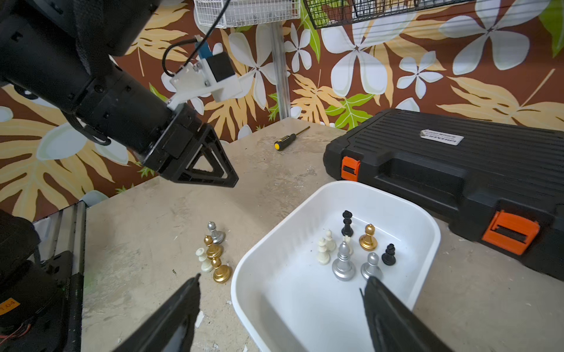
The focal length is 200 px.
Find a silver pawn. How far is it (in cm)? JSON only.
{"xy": [343, 267], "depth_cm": 26.2}
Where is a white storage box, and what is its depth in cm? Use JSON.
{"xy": [300, 311], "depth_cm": 24.6}
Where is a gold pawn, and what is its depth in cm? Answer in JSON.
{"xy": [367, 240], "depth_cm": 29.6}
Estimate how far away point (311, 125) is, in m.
0.73
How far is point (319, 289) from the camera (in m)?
0.26
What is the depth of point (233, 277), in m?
0.22
